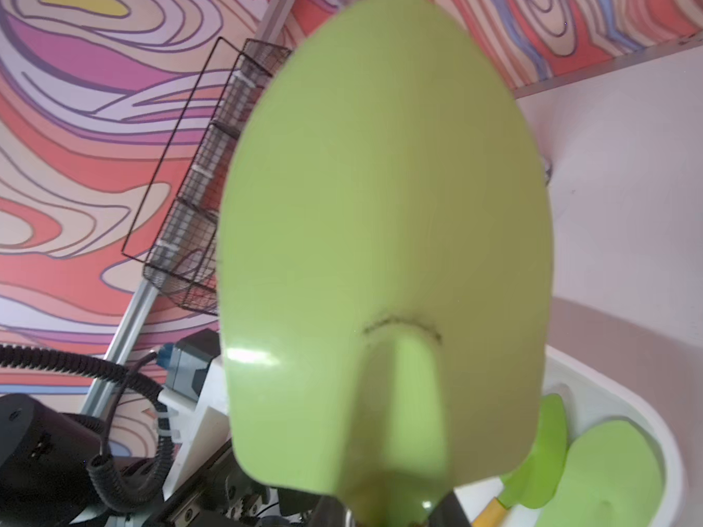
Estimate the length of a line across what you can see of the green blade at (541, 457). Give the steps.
Real size ≈ 9.1 cm
Edges: (518, 503), (565, 413)
Size in pixels = sqrt((565 - 518)^2 + (503 - 413)^2) = 102 px
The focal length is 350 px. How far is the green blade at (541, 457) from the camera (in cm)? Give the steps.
Distance from the camera = focal length * real size / size in pixels = 350 * 9.1 / 102 = 31.2 cm
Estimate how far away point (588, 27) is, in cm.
46.0
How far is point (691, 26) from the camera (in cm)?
39.4
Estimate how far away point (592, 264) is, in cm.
37.3
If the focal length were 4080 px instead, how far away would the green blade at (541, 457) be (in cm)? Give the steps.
Distance from the camera = focal length * real size / size in pixels = 4080 * 9.1 / 102 = 364.0 cm
